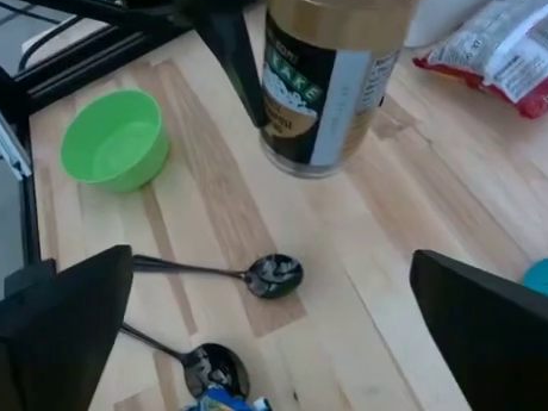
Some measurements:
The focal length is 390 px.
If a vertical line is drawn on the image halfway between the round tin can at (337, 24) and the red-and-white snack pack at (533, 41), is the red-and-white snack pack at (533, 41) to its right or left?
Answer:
right
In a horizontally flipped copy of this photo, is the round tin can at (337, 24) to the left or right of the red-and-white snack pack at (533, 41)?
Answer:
right
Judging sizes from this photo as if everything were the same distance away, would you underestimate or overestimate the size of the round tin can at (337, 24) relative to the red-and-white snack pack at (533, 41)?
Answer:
overestimate
